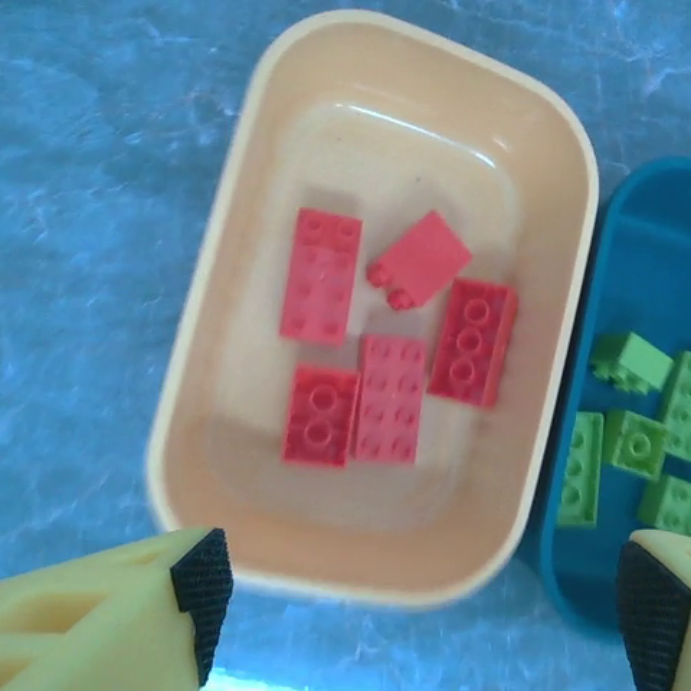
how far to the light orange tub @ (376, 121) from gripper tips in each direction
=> 2.6cm left, 4.9cm up, 25.2cm forward.
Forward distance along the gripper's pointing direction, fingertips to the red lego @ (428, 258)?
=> Roughly 19.9cm.
